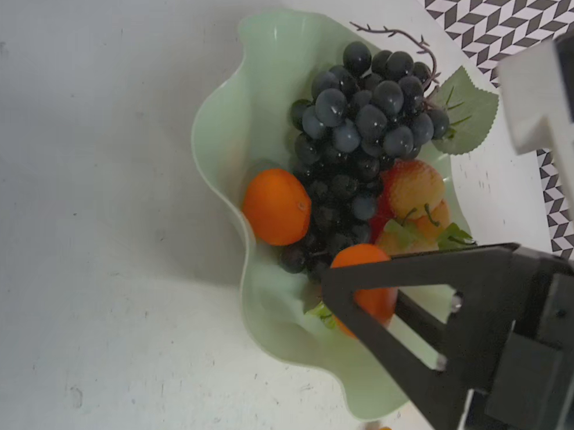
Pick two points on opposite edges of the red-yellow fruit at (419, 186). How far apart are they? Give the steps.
Physical span ≈ 3.7 cm
Edges: (389, 193), (444, 182)
Apparent span = √((444 − 389)² + (193 − 182)²) = 56 px
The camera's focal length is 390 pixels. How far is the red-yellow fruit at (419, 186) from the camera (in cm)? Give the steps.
Depth = focal length × physical span ÷ apparent span = 390 × 3.7 ÷ 56 = 25.8 cm
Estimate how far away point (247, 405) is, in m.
0.216
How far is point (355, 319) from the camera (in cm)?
16.8
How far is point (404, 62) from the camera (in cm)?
23.2
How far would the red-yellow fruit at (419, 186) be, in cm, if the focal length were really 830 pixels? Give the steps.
Depth = focal length × physical span ÷ apparent span = 830 × 3.7 ÷ 56 = 54.8 cm
